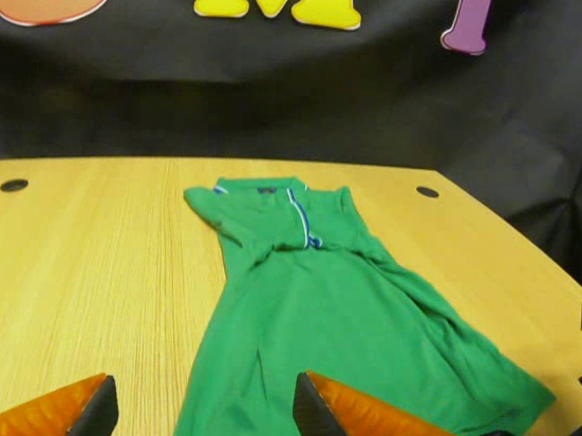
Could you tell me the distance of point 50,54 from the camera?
1.499 feet

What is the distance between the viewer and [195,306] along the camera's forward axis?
0.317 m

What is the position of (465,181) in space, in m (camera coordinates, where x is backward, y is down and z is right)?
(-0.861, -0.111, 0.498)

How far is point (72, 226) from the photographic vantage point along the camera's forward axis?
0.374 meters

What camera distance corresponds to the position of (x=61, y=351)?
0.223 meters

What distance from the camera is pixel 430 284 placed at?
0.385 m

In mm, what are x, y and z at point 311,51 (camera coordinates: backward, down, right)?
(-599, -371, 58)

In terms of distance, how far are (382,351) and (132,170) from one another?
1.714 feet

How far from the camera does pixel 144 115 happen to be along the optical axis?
60.3 centimetres

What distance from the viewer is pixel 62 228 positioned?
36.5 centimetres

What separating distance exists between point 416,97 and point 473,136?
0.712 feet

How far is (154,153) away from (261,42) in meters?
0.344

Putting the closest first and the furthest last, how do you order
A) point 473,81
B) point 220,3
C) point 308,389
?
point 308,389, point 220,3, point 473,81

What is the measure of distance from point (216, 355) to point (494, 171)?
2.964ft

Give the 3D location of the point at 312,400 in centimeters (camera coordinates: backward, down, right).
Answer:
(-11.1, 7.8, 1.2)

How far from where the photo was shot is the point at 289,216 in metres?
0.488

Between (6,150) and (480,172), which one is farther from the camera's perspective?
(480,172)

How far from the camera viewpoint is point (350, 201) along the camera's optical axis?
554 mm

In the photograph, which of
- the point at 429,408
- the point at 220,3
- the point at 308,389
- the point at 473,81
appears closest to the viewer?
the point at 308,389

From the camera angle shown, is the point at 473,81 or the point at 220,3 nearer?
the point at 220,3

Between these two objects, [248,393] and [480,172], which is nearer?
[248,393]

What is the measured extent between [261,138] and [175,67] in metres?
0.246

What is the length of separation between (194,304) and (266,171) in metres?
0.372
